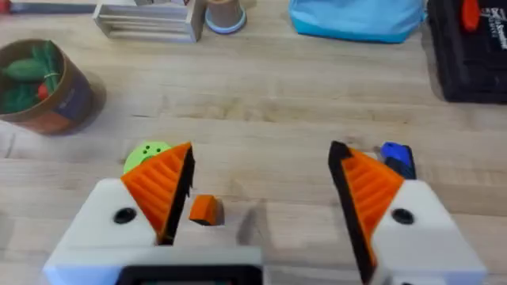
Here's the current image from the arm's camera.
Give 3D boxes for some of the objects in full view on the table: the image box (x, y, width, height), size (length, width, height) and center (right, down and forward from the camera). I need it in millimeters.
orange block: [189, 195, 29, 31]; [40, 24, 87]; [-66, 95, 405] mm

